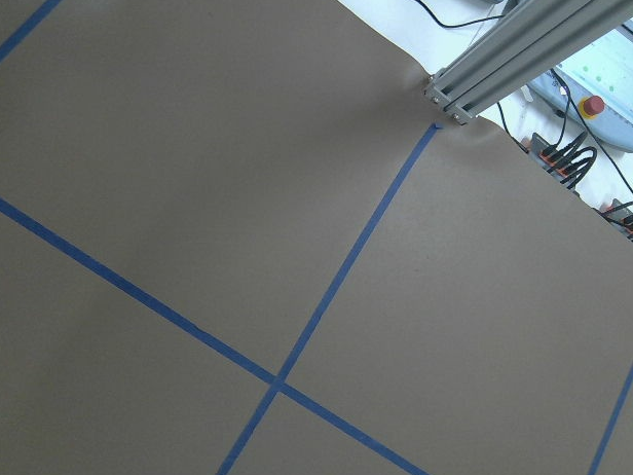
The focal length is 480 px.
Prompt: Identify whichever of the surface at x=35, y=231 and the surface at x=425, y=315 lies farther from the camera.
Response: surface at x=425, y=315

